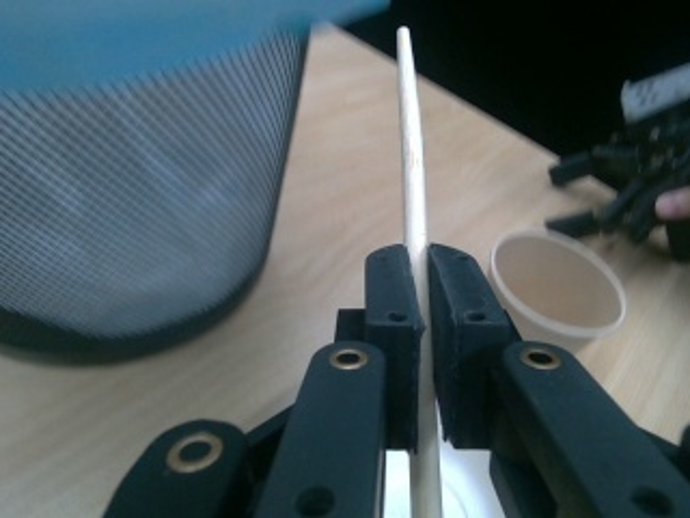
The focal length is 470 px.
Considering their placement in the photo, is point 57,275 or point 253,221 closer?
point 57,275

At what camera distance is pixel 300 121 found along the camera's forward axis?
45.4 centimetres

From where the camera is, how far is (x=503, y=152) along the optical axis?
1.635 feet

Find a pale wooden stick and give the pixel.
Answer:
(412,195)

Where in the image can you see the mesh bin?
(95, 203)

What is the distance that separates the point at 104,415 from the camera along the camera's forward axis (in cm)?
23.1

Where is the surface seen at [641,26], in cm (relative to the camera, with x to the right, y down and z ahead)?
(58.6, -45.9, 88.8)

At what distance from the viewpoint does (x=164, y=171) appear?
181 millimetres

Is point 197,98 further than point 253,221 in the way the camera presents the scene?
No

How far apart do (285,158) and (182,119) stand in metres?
0.088

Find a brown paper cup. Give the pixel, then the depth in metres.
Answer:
[559, 285], 0.268 metres

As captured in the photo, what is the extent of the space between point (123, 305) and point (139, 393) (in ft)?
0.161

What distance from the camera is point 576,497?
49 mm

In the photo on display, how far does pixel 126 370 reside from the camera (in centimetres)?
24.8

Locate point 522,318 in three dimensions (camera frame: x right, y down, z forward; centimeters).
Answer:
(8.5, 2.8, 21.9)

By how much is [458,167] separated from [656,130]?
17.0 cm

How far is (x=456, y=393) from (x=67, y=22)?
112mm

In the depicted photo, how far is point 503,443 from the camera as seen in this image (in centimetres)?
7.4

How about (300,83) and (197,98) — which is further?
(300,83)

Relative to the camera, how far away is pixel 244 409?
0.806ft
